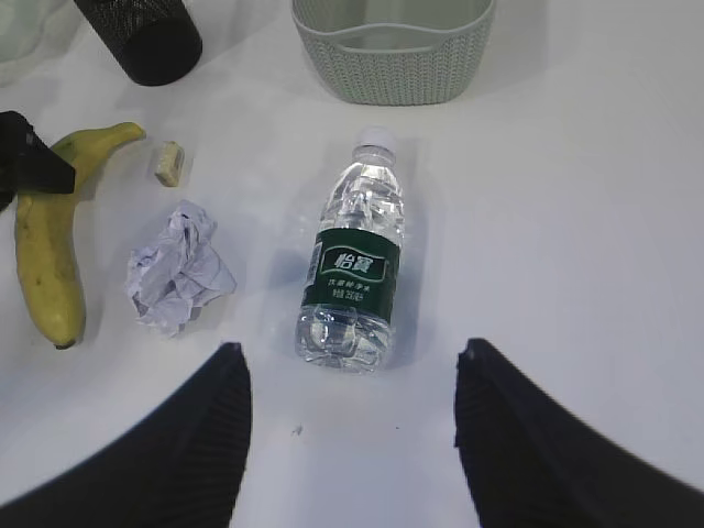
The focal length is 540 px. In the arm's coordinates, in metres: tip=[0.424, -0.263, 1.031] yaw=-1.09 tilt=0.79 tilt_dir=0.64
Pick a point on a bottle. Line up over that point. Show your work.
Bottle: pixel (343, 330)
Going straight down, the gripper lands at: (404, 412)
Gap right in the image ≈ -0.032 m
Gap up in the image ≈ 0.046 m
Image right, in the arm's axes = (cos(yaw), sin(yaw)) = (cos(-1.09), sin(-1.09)) = (0.462, -0.887)
Image up, in the arm's axes = (-sin(yaw), cos(yaw)) = (0.887, 0.462)
Move = gap right × image right + gap up × image up = -0.032 × (0.462, -0.887) + 0.046 × (0.887, 0.462) = (0.026, 0.050) m
Target = tip + move = (0.424, -0.263) + (0.026, 0.050) = (0.450, -0.213) m
Distance to move = √(0.026² + 0.050²) = 0.056 m
Already lined up (within 0.02 m)? 0.056 ≥ 0.02, so no
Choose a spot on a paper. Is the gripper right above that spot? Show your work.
Paper: pixel (177, 274)
Going straight down, the gripper lands at: (404, 412)
Gap right in the image ≈ -0.151 m
Gap up in the image ≈ 0.093 m
Image right, in the arm's axes = (cos(yaw), sin(yaw)) = (cos(-1.09), sin(-1.09)) = (0.462, -0.887)
Image up, in the arm's axes = (-sin(yaw), cos(yaw)) = (0.887, 0.462)
Move = gap right × image right + gap up × image up = -0.151 × (0.462, -0.887) + 0.093 × (0.887, 0.462) = (0.013, 0.177) m
Target = tip + move = (0.424, -0.263) + (0.013, 0.177) = (0.437, -0.086) m
Distance to move = √(0.013² + 0.177²) = 0.177 m
Lined up (within 0.02 m)? 0.177 ≥ 0.02, so no
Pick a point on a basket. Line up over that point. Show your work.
Basket: pixel (380, 52)
Going straight down, the gripper lands at: (404, 412)
Gap right in the image ≈ -0.003 m
Gap up in the image ≈ 0.244 m
Image right, in the arm's axes = (cos(yaw), sin(yaw)) = (cos(-1.09), sin(-1.09)) = (0.462, -0.887)
Image up, in the arm's axes = (-sin(yaw), cos(yaw)) = (0.887, 0.462)
Move = gap right × image right + gap up × image up = -0.003 × (0.462, -0.887) + 0.244 × (0.887, 0.462) = (0.215, 0.115) m
Target = tip + move = (0.424, -0.263) + (0.215, 0.115) = (0.639, -0.148) m
Distance to move = √(0.215² + 0.115²) = 0.244 m
Already lined up (within 0.02 m)? 0.244 ≥ 0.02, so no
